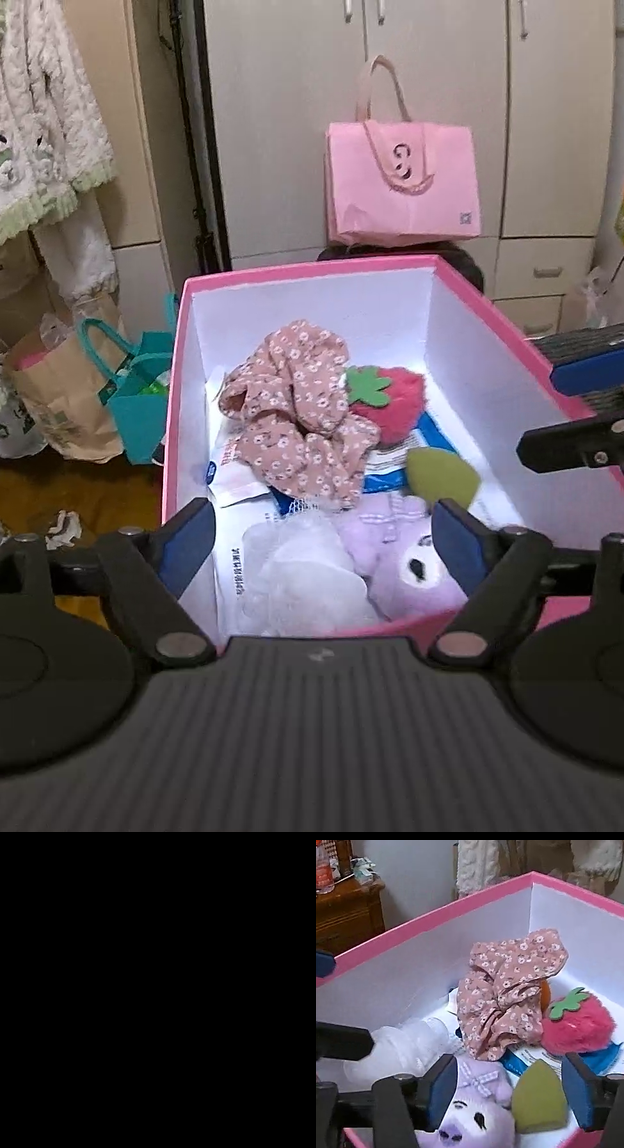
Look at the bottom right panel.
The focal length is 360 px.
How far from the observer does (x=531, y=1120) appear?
0.24 m

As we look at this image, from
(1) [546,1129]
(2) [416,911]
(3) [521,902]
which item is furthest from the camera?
(2) [416,911]

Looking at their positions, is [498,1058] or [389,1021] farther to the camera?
[389,1021]

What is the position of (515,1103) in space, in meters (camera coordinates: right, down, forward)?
(0.032, 0.079, 0.252)

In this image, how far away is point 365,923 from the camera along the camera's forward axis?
108.9 cm

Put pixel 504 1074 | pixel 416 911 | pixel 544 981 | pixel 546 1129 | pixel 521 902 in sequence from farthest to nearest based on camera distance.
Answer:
1. pixel 416 911
2. pixel 521 902
3. pixel 544 981
4. pixel 504 1074
5. pixel 546 1129

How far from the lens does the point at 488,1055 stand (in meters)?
0.29

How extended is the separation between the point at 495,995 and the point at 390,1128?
22.5 cm

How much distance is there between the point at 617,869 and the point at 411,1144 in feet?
4.18

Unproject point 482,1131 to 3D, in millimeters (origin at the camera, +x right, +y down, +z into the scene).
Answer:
(7, 90, 225)

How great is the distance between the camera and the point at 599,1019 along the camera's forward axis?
0.27 meters

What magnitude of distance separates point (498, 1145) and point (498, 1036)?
0.289 feet

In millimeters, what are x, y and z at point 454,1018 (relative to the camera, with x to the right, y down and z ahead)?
(-15, 24, 354)

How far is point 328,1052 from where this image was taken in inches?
6.31

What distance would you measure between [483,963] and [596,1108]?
0.709 ft

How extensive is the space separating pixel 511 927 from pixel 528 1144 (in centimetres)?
22.8

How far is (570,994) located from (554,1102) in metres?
0.10

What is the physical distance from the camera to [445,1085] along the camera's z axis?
0.12m

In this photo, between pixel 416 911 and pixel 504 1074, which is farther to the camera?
pixel 416 911

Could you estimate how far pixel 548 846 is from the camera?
1.31 metres

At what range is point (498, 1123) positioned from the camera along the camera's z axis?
0.756 feet

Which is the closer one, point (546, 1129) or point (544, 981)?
point (546, 1129)

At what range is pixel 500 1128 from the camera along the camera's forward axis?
0.23 metres
